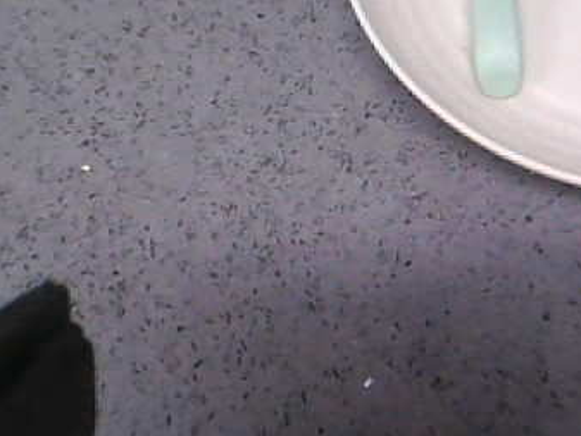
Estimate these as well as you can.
From this vantage point, how far off is pixel (411, 107) in inches? Leave out the unit. -> 11.9
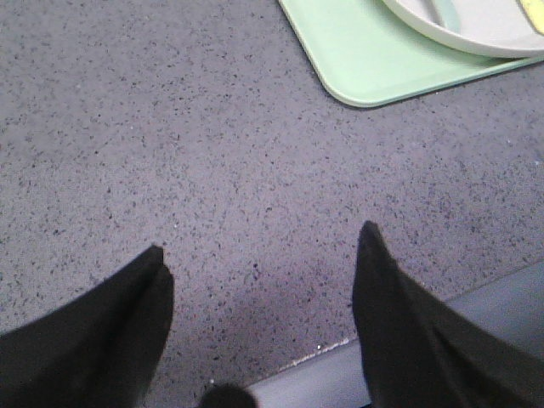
From this vantage point, how far off is pixel (210, 245) in inches? Leave out the unit. -> 10.6
